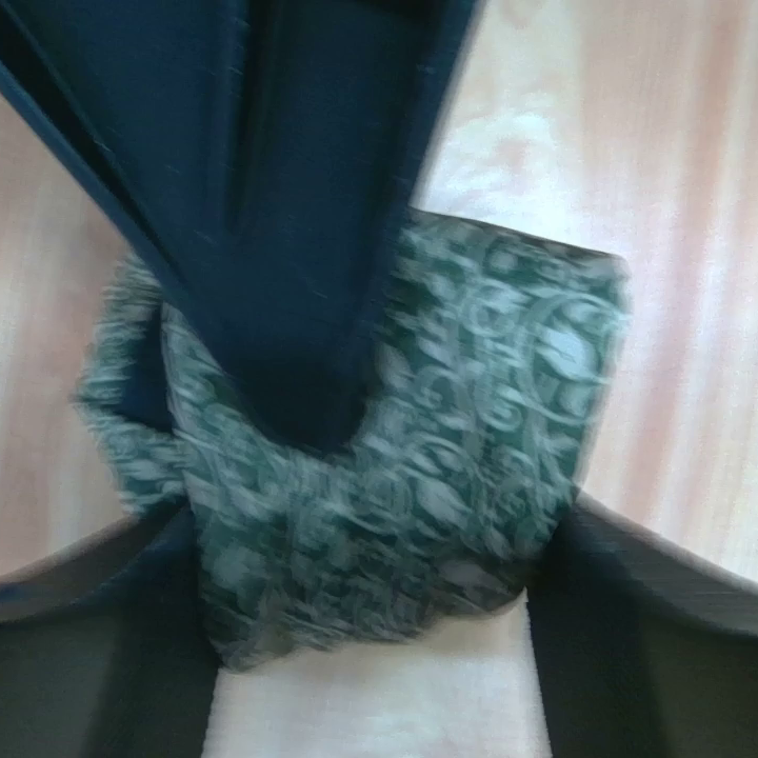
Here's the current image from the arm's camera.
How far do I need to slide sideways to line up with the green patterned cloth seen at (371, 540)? 0.1cm left.
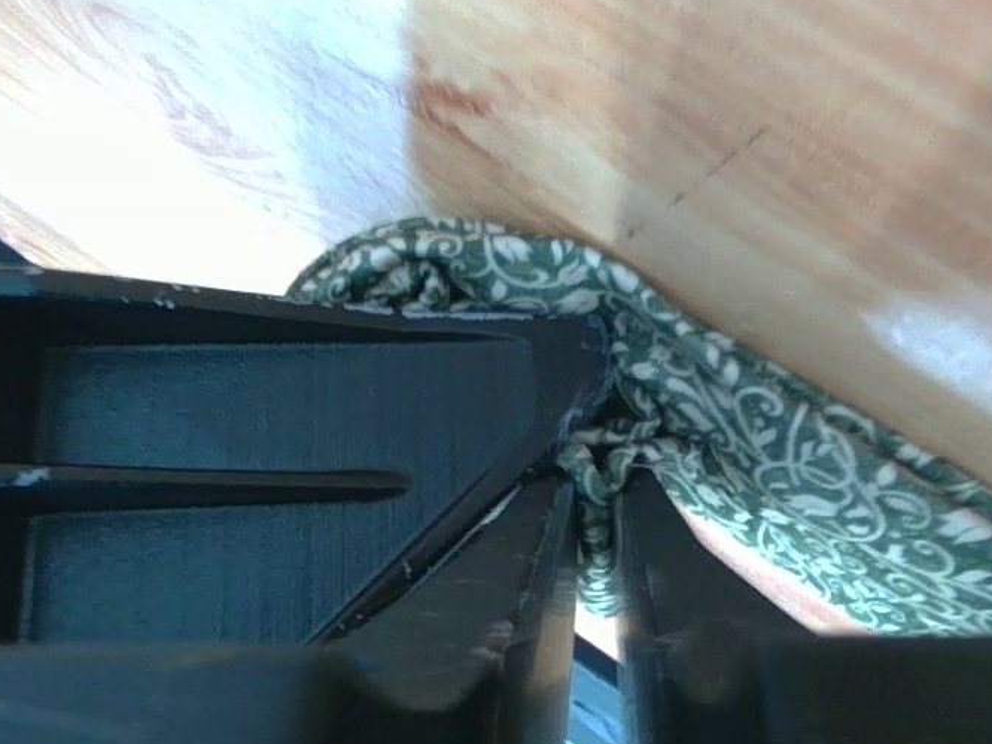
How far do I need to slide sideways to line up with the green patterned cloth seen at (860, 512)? 3.8cm right.
